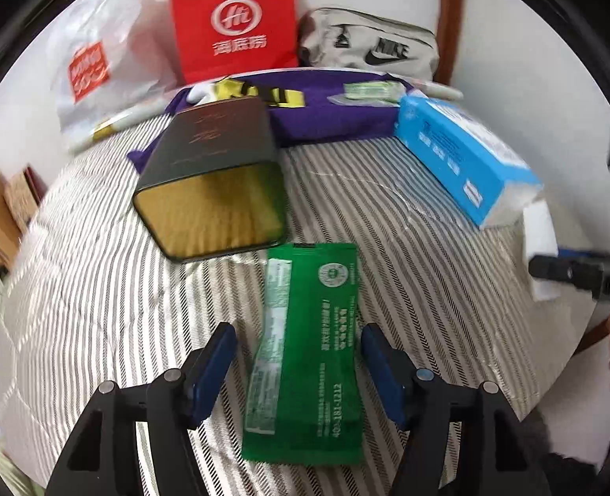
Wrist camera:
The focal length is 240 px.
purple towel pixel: 321,117
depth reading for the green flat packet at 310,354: 11 centimeters.
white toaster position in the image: Not visible.
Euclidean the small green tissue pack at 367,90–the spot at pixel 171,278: 32 centimeters.
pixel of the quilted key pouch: Not visible.
